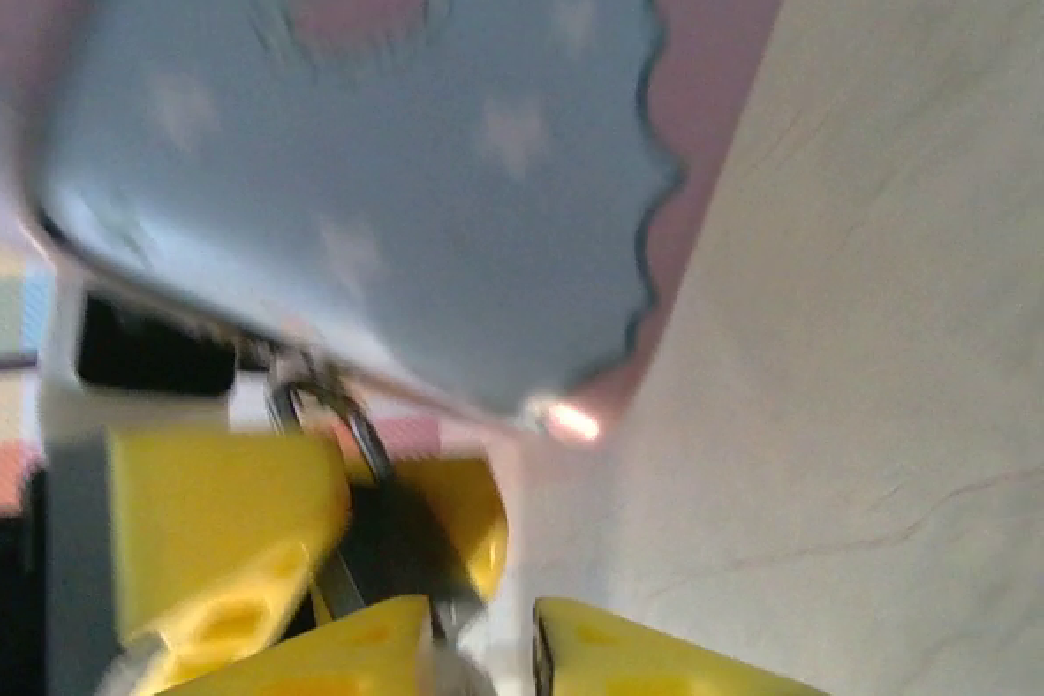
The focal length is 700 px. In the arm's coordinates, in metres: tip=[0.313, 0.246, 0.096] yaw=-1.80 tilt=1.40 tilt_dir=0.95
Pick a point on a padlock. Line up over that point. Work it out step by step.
Padlock: at (387, 539)
Going straight down, the gripper lands at: (1007, 580)
Offset right in the image: about -0.019 m
Offset up in the image: about 0.008 m
Image right, in the arm's axes = (cos(yaw), sin(yaw)) = (cos(-1.80), sin(-1.80)) = (-0.227, -0.974)
Image up, in the arm's axes = (-sin(yaw), cos(yaw)) = (0.974, -0.227)
Move = offset right * image right + offset up * image up = -0.019 * (-0.227, -0.974) + 0.008 * (0.974, -0.227) = (0.012, 0.017) m
New position = tip + move = (0.313, 0.246) + (0.012, 0.017) = (0.325, 0.263) m
Distance to move = sqrt(0.012^2 + 0.017^2) = 0.021 m
Lined up before moving (within 0.02 m)? 0.021 >= 0.02, so no
